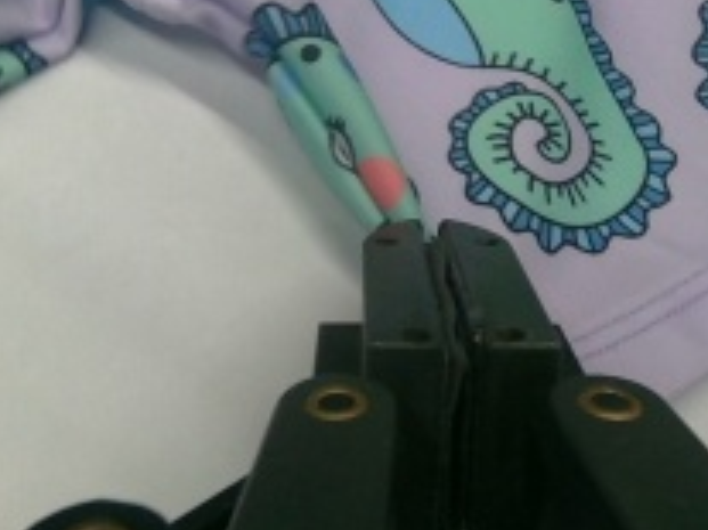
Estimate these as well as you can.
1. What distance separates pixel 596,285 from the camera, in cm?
11.1 cm.
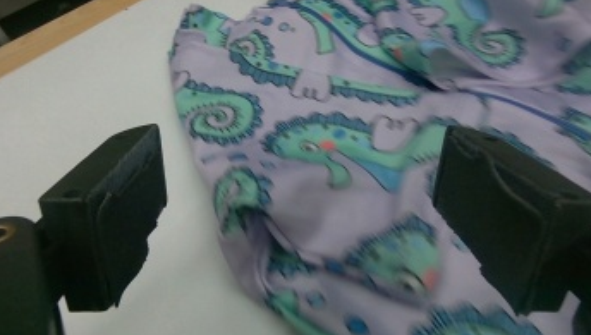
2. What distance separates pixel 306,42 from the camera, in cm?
23.5 cm.
